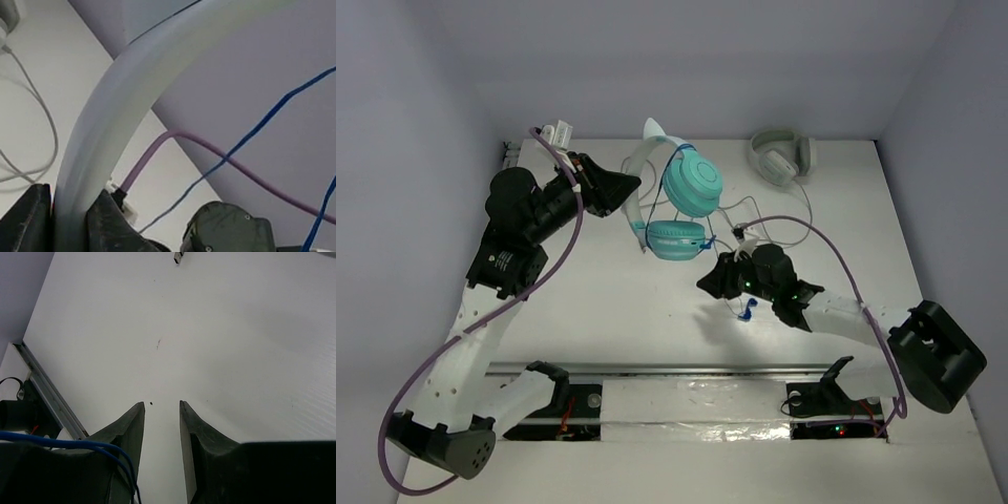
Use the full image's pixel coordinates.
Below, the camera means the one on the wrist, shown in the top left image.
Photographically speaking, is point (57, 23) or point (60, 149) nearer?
point (60, 149)

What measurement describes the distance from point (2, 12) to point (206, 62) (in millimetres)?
376

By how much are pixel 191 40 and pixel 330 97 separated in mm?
738

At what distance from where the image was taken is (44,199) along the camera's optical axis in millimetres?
126

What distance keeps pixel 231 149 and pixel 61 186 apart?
2.636 ft

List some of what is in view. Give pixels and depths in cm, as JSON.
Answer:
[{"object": "headband", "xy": [96, 124], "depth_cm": 11.7}]

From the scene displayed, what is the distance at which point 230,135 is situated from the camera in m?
0.908

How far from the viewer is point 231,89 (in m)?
0.885

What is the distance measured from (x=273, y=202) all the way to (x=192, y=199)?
0.493 feet

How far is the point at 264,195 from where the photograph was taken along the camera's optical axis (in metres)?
0.909

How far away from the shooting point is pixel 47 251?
12.5cm

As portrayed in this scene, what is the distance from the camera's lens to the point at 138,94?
0.117 meters

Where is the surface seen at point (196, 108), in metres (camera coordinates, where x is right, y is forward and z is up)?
(0.051, 0.927, 0.032)

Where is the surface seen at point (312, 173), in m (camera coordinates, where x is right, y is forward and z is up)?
(0.241, 0.859, -0.082)

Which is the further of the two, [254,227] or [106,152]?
[254,227]

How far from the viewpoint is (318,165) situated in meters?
0.851

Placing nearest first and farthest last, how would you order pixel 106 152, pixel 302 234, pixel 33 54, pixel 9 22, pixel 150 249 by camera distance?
pixel 150 249 < pixel 106 152 < pixel 9 22 < pixel 33 54 < pixel 302 234

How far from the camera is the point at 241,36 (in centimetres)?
85.0
